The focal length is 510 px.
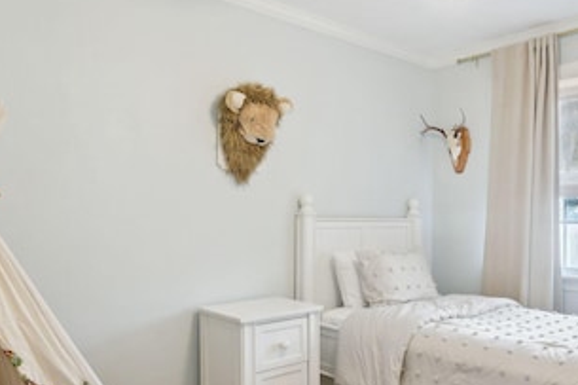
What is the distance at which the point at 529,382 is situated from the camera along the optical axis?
192cm

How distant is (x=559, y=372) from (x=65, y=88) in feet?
8.28

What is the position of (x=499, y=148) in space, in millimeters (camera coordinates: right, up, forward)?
(1510, 309, 3476)

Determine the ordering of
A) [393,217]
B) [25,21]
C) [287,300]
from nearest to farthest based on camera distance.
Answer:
[25,21] < [287,300] < [393,217]

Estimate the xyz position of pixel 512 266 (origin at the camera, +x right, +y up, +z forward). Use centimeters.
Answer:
(154, -51, 329)

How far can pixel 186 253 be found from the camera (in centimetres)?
293

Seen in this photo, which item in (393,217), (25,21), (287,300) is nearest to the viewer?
(25,21)

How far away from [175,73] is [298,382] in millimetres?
1786

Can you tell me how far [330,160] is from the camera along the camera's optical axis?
352cm

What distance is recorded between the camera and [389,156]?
3.85 meters

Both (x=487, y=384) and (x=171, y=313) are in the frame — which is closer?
(x=487, y=384)

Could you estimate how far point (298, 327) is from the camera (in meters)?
2.76

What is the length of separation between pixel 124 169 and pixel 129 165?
1.4 inches

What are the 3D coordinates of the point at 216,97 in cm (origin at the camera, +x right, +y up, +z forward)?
(-37, 53, 306)

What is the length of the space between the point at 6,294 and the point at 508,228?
286 cm

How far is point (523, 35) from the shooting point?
11.2 feet

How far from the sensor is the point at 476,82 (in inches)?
150

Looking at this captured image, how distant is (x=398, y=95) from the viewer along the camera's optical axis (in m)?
3.93

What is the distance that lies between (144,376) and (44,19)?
1773mm

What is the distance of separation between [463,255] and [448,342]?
63.5 inches

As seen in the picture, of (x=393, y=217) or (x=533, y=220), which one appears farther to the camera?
(x=393, y=217)

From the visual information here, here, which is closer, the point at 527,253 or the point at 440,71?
the point at 527,253

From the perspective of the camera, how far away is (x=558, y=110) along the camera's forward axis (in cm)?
316
